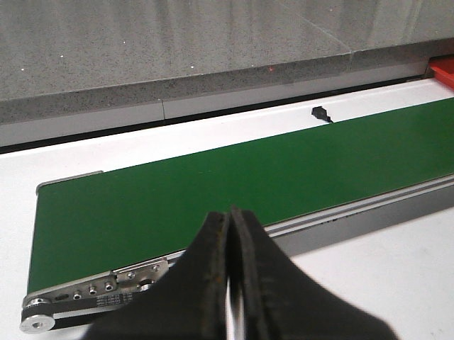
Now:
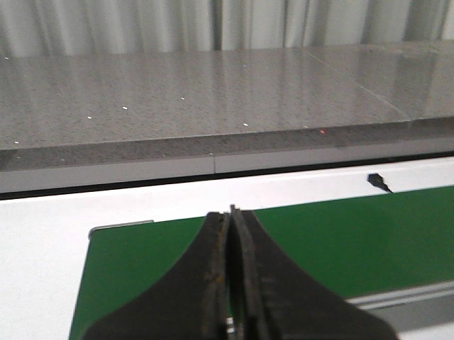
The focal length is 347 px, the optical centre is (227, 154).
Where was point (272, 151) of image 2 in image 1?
[221, 93]
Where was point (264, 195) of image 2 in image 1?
[216, 137]
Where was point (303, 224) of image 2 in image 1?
[251, 160]
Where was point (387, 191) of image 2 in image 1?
[329, 122]
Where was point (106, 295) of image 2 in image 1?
[58, 245]
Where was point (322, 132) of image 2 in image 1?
[269, 69]
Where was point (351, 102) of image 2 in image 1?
[297, 37]
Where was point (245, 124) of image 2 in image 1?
[192, 66]
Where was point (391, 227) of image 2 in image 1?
[331, 155]
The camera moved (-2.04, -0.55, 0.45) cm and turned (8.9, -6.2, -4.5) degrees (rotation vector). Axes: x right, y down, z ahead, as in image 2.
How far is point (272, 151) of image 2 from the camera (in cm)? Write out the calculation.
Same point in image 1: (221, 93)
Lens distortion: small
Without the rotation = (221, 93) rotated by (-8.9, 6.2, 4.5) degrees = (261, 149)
Shift in x = 261 - 272 = -11 px
Pixels from centre = 261 - 227 = 34 px
Depth = (focal length × move right - pixels from centre × move ahead) / shift = (347 × (-2.04) - 34 × 0.45) / (-11) = (-707.88 - 15.3) / (-11) = -723.18 / (-11) = 65.7 cm
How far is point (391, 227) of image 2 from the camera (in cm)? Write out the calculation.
Same point in image 1: (331, 155)
Lens distortion: small
Without the rotation = (331, 155) rotated by (-8.9, 6.2, 4.5) degrees = (373, 221)
Shift in x = 373 - 391 = -18 px
Pixels from centre = 373 - 227 = 146 px
Depth = (focal length × move right - pixels from centre × move ahead) / shift = (347 × (-2.04) - 146 × 0.45) / (-18) = (-707.88 - 65.7) / (-18) = -773.58 / (-18) = 43.0 cm
